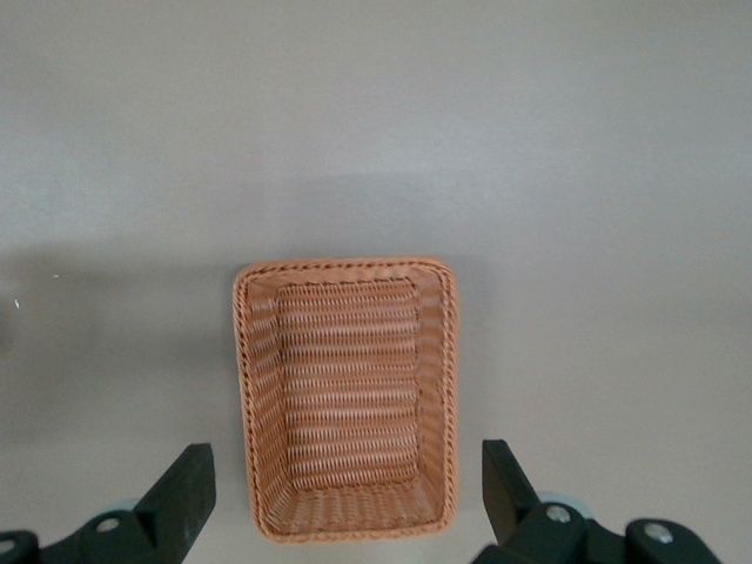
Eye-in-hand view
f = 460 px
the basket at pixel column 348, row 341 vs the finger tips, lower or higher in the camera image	higher
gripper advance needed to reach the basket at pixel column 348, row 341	0.398 m
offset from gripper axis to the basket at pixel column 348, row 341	left: 0.023 m, down: 0.058 m
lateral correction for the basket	left
